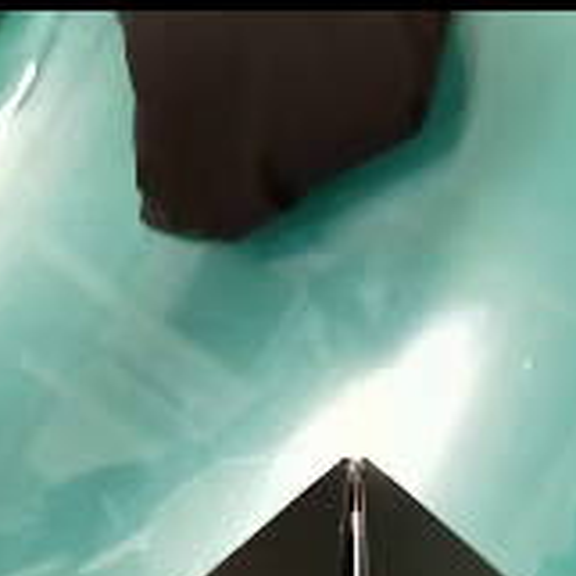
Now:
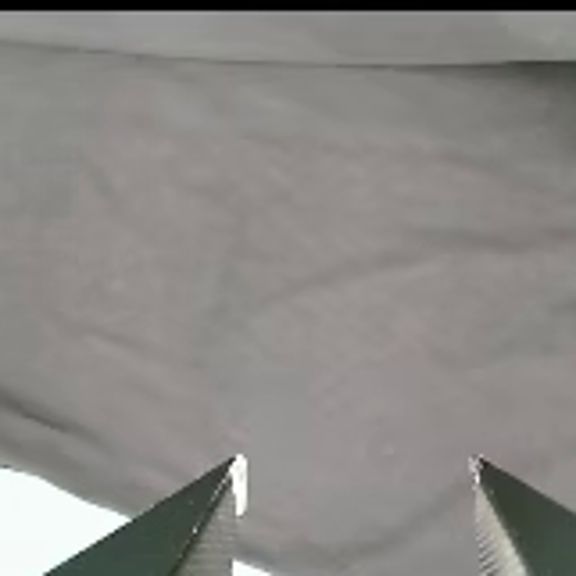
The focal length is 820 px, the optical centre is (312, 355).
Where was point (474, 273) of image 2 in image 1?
out of view
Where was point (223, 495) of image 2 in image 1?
on the gripper
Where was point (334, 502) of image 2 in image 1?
out of view
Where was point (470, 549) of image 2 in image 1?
out of view
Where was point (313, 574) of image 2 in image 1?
out of view
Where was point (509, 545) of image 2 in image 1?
on the gripper
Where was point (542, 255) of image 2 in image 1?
out of view
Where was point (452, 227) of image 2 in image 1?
out of view
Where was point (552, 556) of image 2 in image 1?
on the gripper
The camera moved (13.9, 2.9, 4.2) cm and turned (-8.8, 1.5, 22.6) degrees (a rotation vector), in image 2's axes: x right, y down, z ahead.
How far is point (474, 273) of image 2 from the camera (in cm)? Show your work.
Same point in image 1: out of view, so can't triangulate
Depth by eye ≈ 32.8 cm
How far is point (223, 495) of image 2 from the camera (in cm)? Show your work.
Same point in image 1: it moves with the camera, so can't triangulate
Depth by eye ≈ 14.7 cm
